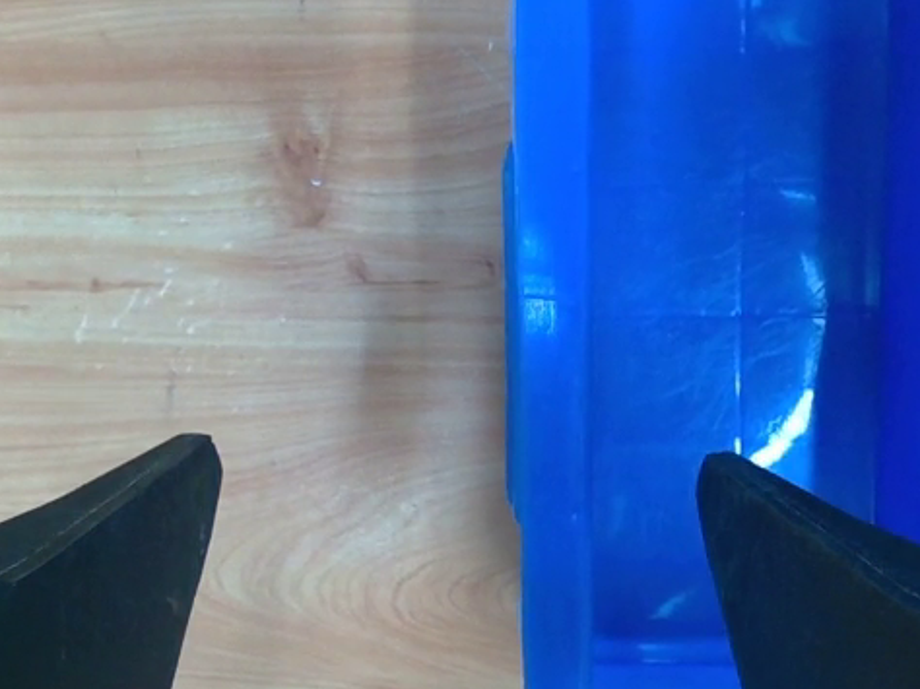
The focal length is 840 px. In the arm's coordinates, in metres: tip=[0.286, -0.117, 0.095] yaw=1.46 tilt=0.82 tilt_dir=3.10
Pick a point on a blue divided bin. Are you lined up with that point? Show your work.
Blue divided bin: pixel (771, 202)
Going straight down, the gripper lands at: (481, 407)
Error right in the image ≈ 0.075 m
Error up in the image ≈ 0.056 m
Image right, in the arm's axes = (cos(yaw), sin(yaw)) = (cos(1.46), sin(1.46)) = (0.111, 0.994)
Image up, in the arm's axes = (-sin(yaw), cos(yaw)) = (-0.994, 0.111)
Move = error right · image right + error up · image up = 0.075 · (0.111, 0.994) + 0.056 · (-0.994, 0.111) = (-0.047, 0.081) m
Target = tip + move = (0.286, -0.117) + (-0.047, 0.081) = (0.239, -0.036) m
Distance to move = √((-0.047)² + 0.081²) = 0.094 m
Lined up (within 0.02 m)? 0.094 ≥ 0.02, so no
